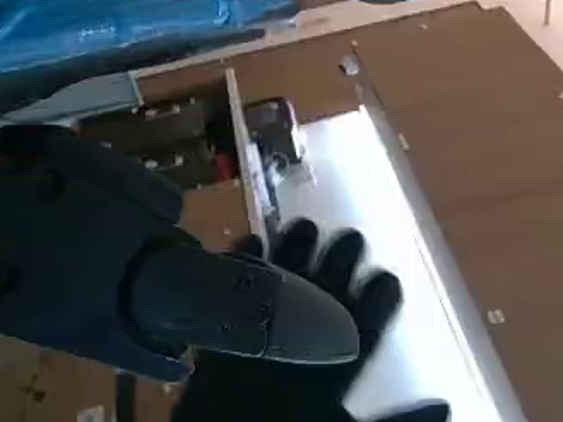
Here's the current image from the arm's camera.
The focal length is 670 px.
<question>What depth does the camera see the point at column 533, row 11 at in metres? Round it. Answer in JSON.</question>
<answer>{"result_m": 3.8}</answer>
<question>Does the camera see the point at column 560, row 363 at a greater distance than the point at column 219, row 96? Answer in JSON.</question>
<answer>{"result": false}</answer>
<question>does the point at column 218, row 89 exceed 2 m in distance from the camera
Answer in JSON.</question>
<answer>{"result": true}</answer>
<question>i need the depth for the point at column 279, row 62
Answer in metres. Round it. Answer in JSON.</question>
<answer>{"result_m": 3.7}</answer>
